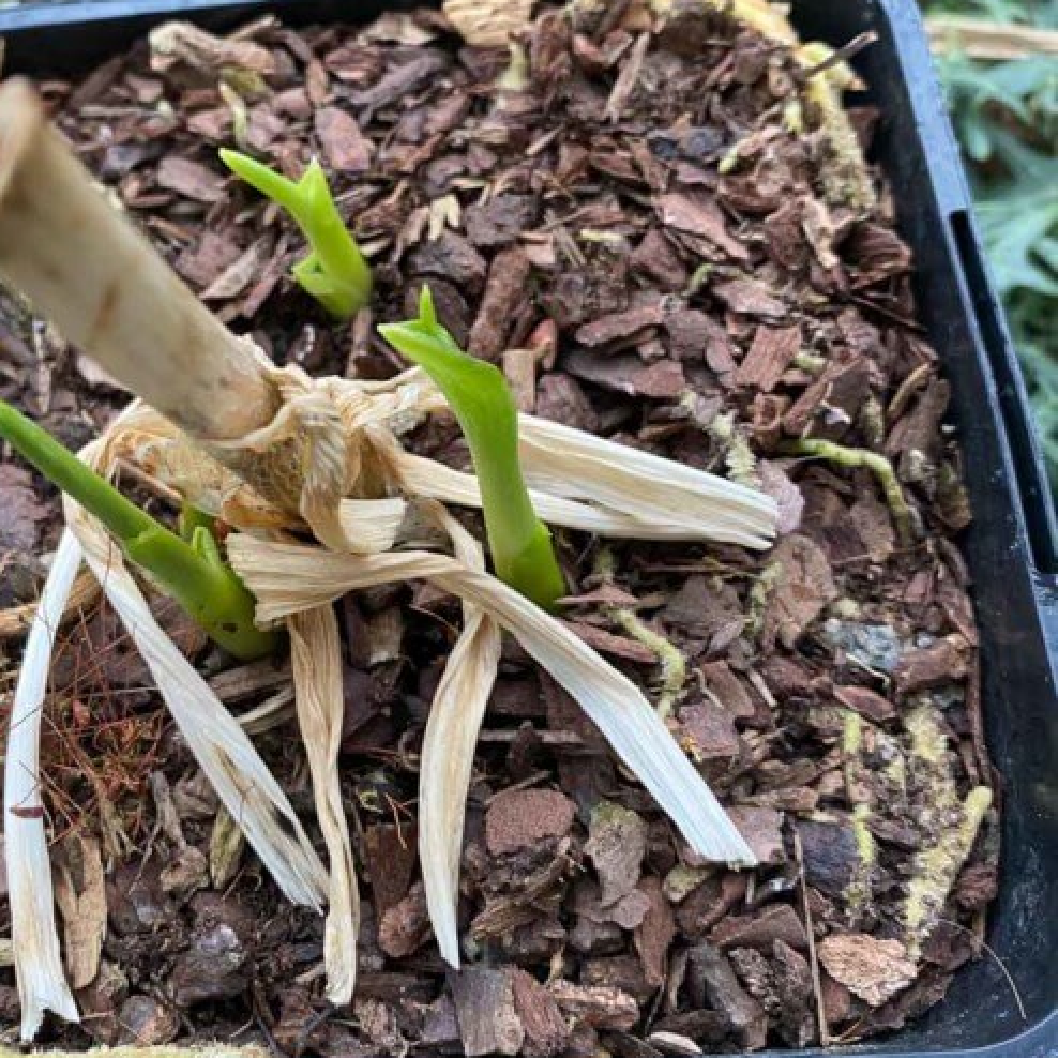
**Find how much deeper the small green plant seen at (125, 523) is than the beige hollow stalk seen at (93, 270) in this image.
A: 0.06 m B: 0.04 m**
A

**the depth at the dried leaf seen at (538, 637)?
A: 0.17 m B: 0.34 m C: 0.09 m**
B

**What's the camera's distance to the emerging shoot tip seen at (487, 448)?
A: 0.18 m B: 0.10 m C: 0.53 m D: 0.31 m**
D

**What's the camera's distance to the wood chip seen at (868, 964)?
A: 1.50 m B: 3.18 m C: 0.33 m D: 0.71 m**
C

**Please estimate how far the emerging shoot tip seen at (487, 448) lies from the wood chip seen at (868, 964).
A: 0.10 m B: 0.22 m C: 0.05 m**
A

